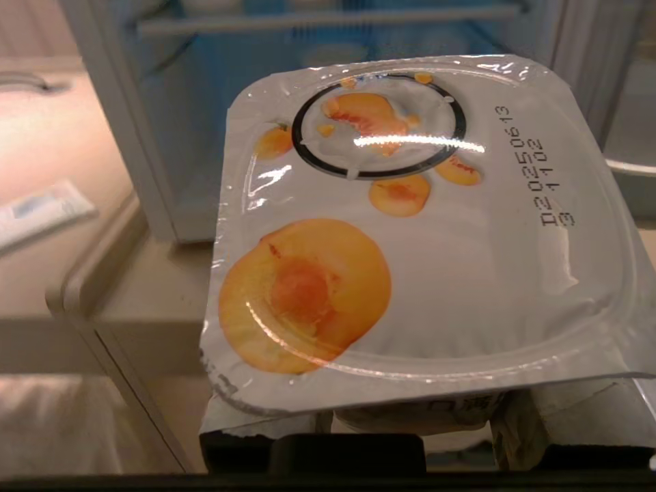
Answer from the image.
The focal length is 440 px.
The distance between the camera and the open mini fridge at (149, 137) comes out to 390 mm.
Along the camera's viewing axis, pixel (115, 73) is 353 mm out.
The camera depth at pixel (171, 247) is 472 mm.
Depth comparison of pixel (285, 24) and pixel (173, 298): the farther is pixel (173, 298).
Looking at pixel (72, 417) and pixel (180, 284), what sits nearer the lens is pixel (180, 284).
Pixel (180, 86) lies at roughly 438 mm from the camera.
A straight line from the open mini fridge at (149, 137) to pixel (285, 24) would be 149 mm long.
